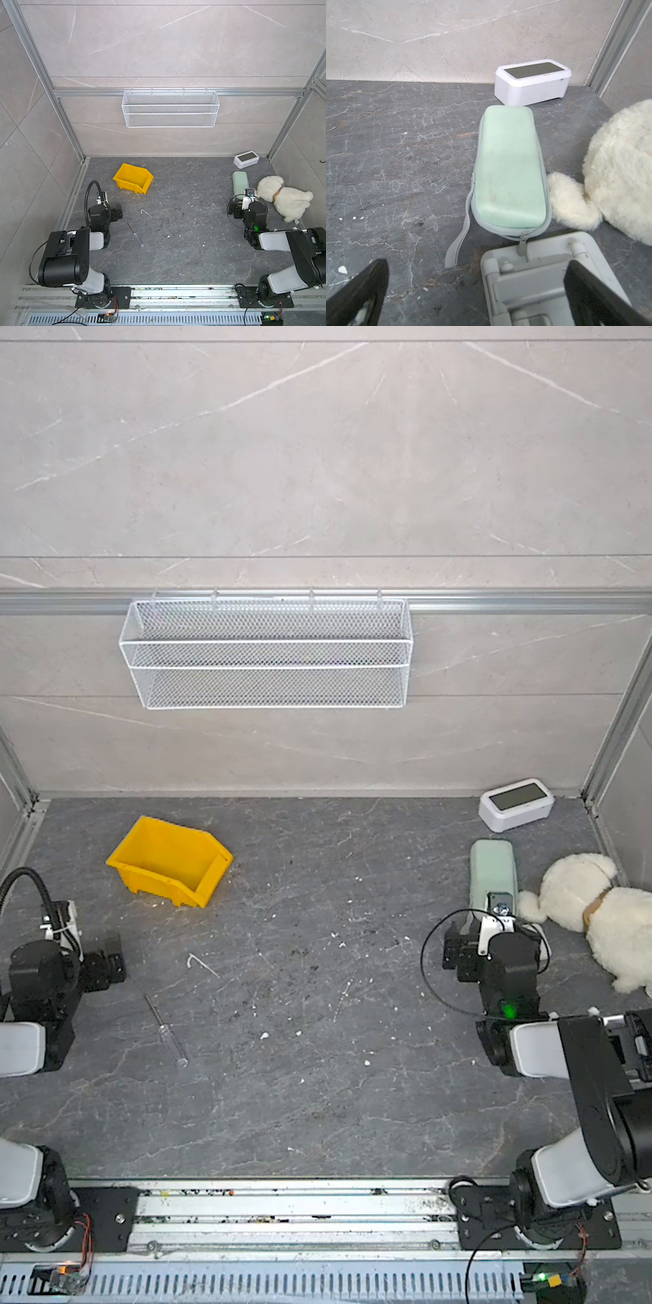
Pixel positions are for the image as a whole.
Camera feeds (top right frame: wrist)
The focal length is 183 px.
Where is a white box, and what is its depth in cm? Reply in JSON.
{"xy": [532, 84], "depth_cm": 30.6}
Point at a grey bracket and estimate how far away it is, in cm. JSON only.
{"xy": [538, 270], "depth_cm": 14.0}
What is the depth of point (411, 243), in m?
0.175
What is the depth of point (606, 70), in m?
0.416
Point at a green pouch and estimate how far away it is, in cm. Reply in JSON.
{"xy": [509, 169], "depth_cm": 19.3}
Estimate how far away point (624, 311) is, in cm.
6.2
